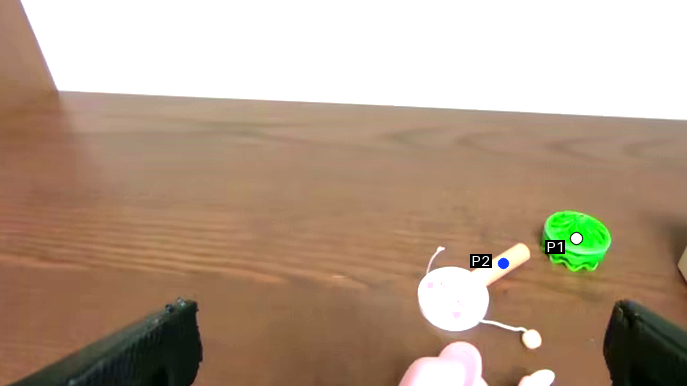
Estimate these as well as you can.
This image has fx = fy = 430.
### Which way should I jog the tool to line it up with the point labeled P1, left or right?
Right.

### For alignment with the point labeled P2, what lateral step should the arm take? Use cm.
8.1 centimetres right.

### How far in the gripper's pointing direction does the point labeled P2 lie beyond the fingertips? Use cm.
Roughly 19.5 centimetres.

